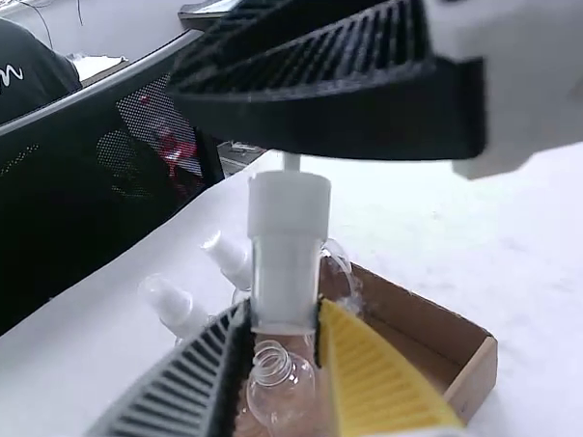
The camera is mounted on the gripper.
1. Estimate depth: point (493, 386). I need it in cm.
Roughly 27.8 cm.
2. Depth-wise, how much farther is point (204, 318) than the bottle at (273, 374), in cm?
Roughly 3.5 cm.
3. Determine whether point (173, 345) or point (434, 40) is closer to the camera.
Point (434, 40).
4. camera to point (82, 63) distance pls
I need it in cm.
Roughly 168.4 cm.
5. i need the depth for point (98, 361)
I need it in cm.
Roughly 41.0 cm.
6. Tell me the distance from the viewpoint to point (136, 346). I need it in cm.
Roughly 41.0 cm.
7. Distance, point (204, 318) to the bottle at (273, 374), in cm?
Roughly 5.9 cm.
